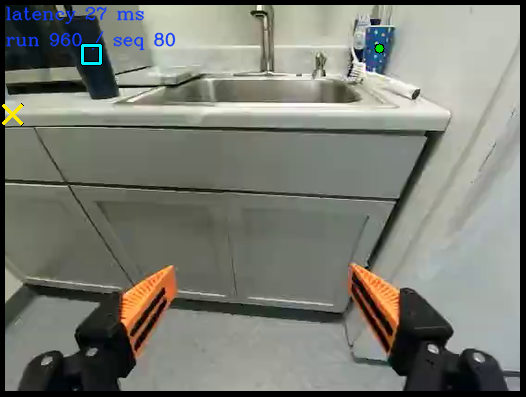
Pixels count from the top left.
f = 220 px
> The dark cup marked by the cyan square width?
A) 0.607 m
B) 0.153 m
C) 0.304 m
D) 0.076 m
D)
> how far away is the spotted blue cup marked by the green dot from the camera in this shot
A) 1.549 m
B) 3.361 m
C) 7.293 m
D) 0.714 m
D)
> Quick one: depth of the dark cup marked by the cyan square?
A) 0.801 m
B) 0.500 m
B)
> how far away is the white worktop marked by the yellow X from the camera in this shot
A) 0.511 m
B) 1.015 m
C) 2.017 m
A)
